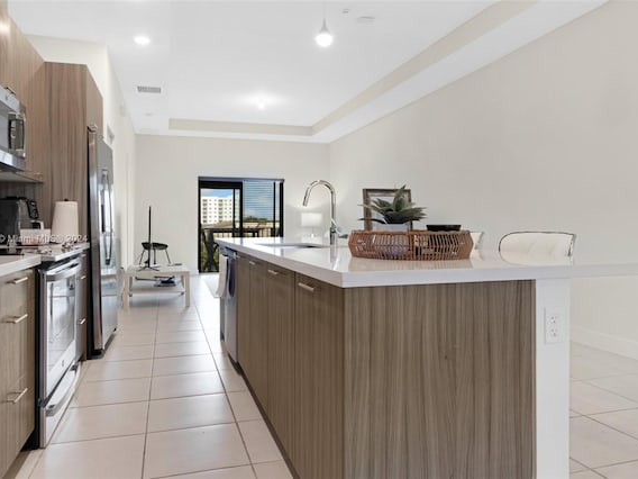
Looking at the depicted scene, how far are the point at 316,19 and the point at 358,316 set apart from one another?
3882 mm

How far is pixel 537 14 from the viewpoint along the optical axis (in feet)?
12.2

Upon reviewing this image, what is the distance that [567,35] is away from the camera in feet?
12.8

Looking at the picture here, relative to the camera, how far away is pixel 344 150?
29.6 ft

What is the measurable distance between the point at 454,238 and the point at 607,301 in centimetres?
279

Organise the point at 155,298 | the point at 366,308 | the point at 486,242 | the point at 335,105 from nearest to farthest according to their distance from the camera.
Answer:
the point at 366,308 < the point at 486,242 < the point at 155,298 < the point at 335,105

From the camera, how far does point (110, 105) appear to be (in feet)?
15.5

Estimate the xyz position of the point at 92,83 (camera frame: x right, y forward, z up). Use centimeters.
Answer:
(-177, 342, 122)

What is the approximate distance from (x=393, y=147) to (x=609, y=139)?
12.1 feet

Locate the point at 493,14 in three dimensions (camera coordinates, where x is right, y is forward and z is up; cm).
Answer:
(154, 399, 198)

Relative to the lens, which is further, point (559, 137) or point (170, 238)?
point (170, 238)

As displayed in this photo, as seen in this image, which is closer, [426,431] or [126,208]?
[426,431]

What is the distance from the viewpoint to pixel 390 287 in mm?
1237

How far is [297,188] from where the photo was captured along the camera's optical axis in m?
9.65

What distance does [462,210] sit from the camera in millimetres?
5365

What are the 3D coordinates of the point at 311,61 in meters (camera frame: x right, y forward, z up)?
(-0.09, 5.38, 2.15)

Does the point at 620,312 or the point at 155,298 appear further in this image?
the point at 155,298

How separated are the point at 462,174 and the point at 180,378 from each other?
398cm

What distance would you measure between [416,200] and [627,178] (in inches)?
125

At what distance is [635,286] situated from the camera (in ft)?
11.2

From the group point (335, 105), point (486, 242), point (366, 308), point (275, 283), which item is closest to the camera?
point (366, 308)

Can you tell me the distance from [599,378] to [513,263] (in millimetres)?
2125

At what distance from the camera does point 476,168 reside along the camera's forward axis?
5114 millimetres
